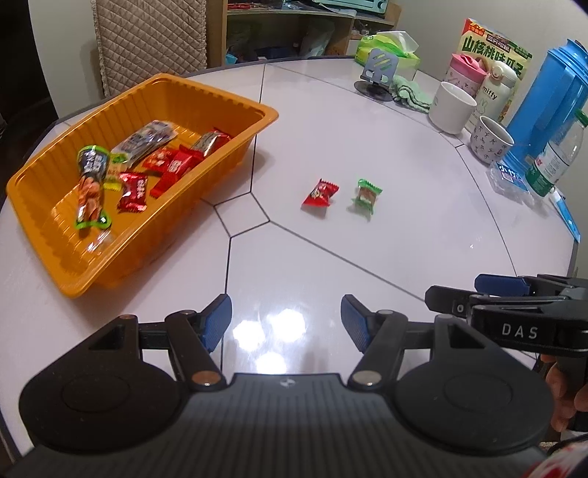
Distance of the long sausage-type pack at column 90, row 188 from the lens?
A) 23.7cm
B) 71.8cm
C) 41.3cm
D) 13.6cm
A)

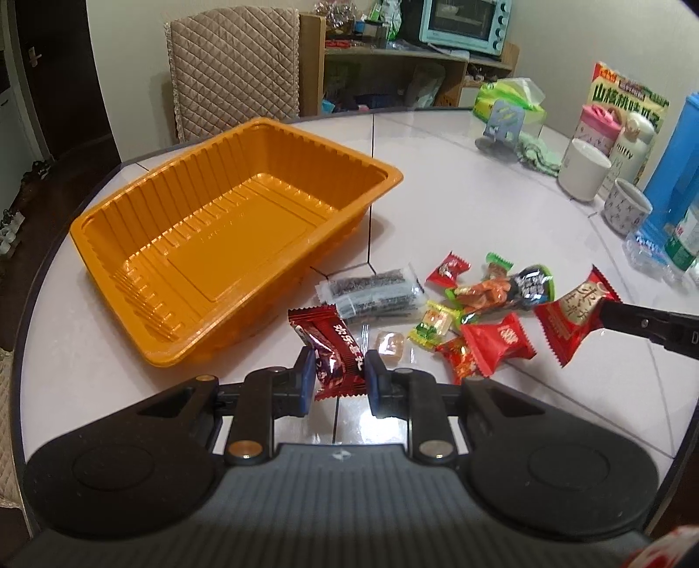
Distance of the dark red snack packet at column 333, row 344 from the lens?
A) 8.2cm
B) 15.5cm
B)

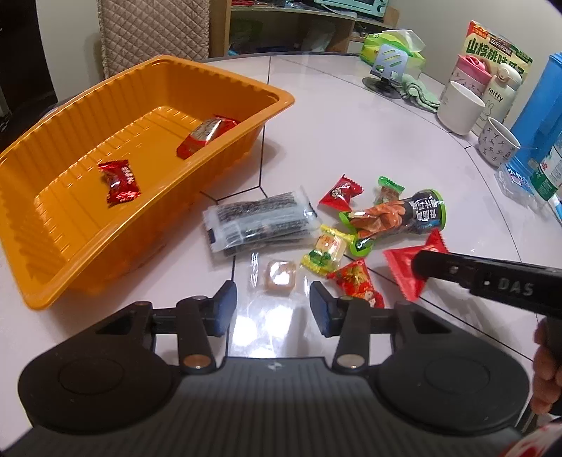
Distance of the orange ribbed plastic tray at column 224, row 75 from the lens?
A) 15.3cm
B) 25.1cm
B)

